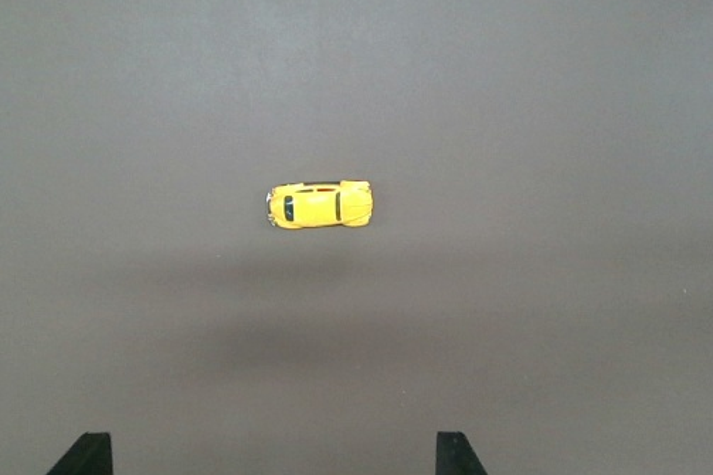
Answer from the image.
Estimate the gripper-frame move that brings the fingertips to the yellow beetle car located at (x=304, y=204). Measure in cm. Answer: Right by 0.3 cm, up by 5.6 cm, forward by 39.8 cm.
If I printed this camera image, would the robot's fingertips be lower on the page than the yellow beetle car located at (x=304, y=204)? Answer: Yes.
